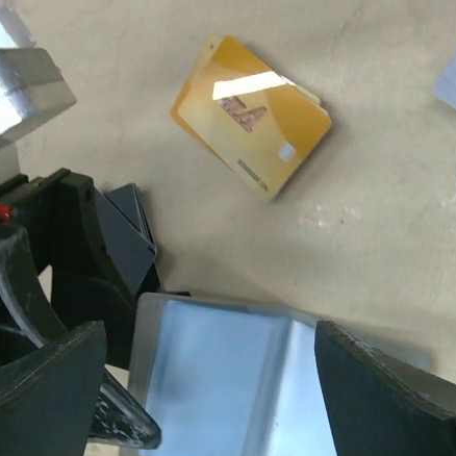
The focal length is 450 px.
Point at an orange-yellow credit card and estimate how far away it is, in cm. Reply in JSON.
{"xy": [258, 120], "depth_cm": 24.6}
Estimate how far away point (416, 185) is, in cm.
21.4
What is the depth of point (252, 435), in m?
0.25
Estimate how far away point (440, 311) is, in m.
0.21
